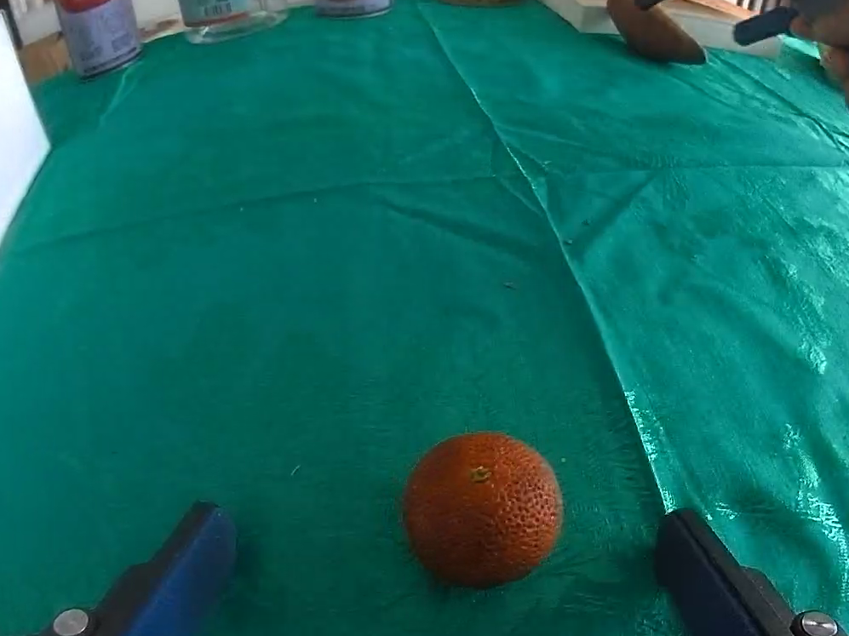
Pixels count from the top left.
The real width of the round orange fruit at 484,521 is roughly 1.2 in.
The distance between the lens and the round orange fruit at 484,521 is 3.6 in.
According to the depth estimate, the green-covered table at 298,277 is 6.4 in from the camera.
